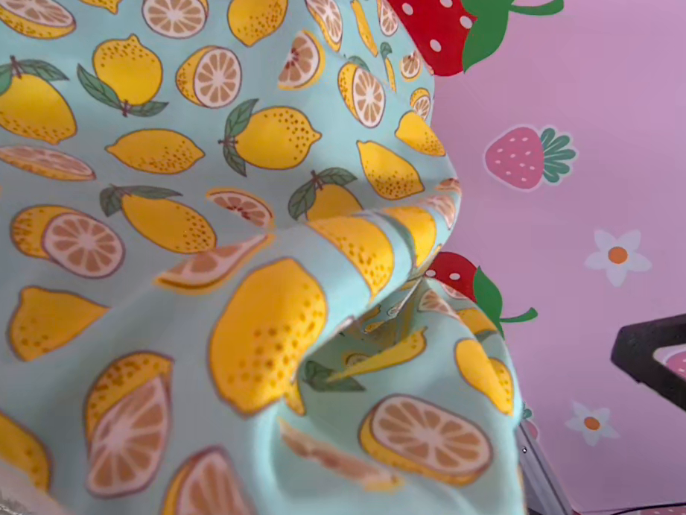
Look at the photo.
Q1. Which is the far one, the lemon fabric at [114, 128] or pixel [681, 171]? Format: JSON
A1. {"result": "pixel [681, 171]"}

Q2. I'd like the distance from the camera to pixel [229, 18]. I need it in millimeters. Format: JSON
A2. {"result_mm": 175}

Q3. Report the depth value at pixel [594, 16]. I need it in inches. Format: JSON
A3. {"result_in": 18.6}

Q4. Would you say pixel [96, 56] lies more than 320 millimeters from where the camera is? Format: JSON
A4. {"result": false}

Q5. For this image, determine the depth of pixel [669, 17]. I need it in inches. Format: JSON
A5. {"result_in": 17.3}

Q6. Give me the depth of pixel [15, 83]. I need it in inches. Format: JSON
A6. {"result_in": 5.6}

